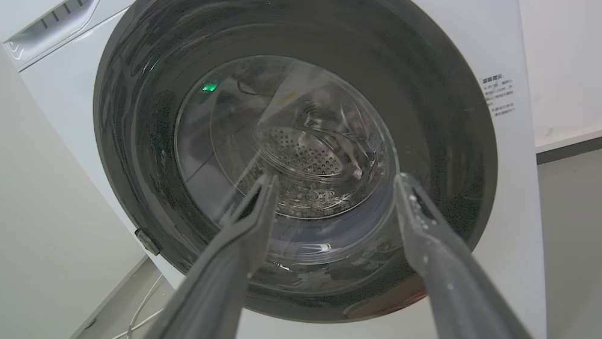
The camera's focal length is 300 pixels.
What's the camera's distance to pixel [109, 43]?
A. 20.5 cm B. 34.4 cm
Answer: B
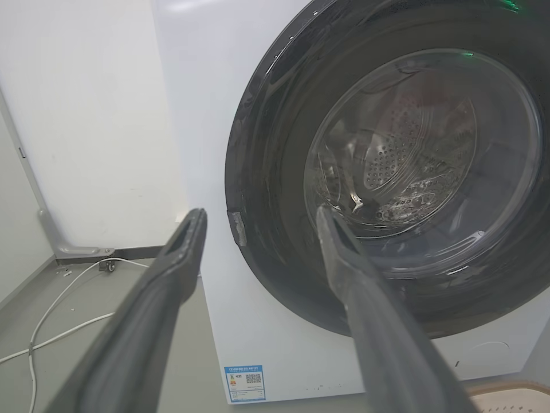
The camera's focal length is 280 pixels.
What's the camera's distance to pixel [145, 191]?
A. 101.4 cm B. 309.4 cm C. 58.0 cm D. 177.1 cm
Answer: A
